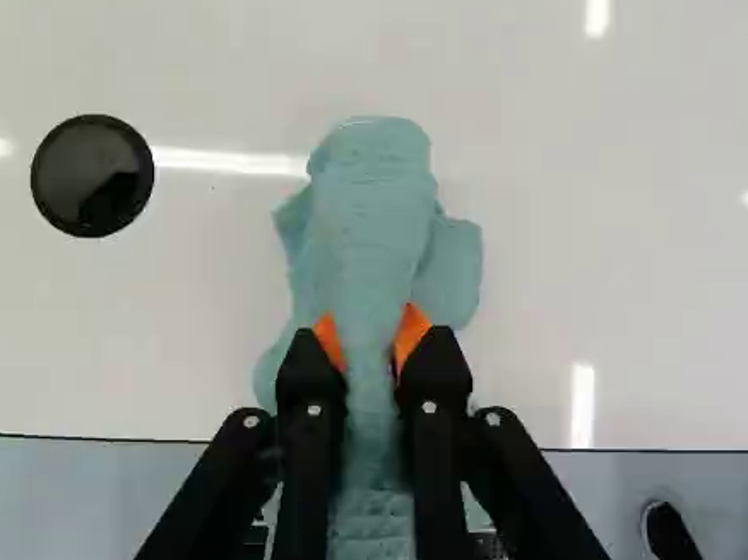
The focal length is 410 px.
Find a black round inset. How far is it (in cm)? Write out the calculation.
Location: (91, 172)
Endpoints: (31, 176), (153, 176)
Size in pixels = 153 - 31 = 122 px
Real size: about 8.9 cm
Distance = focal length * real size / size in pixels = 410 * 8.9 / 122 = 29.9 cm
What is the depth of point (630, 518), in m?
1.06
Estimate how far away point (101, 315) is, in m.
0.29
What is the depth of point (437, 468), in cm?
10.6
